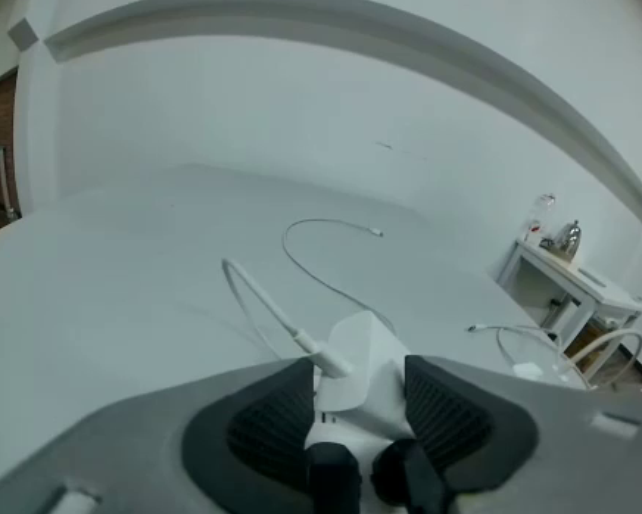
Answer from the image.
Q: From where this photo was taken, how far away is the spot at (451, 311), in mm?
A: 278mm
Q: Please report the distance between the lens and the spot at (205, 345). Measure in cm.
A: 18.9cm
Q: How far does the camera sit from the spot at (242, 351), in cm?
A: 19.1cm
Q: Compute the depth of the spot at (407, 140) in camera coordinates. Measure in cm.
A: 84.1cm
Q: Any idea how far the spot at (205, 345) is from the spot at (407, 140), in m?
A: 0.992m
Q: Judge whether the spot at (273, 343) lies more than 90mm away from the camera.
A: yep
